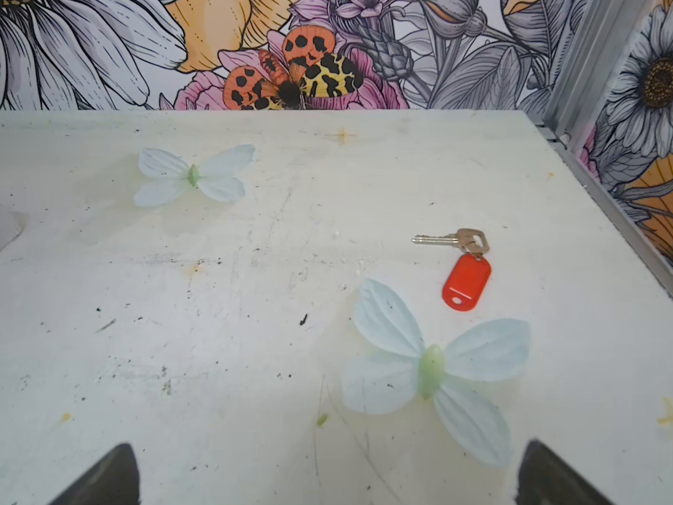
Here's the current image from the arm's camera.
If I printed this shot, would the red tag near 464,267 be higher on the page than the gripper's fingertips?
yes
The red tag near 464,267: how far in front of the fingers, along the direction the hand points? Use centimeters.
approximately 16.0 cm
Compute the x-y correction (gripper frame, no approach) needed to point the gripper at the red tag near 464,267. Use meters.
0.089 m right, 0.043 m down
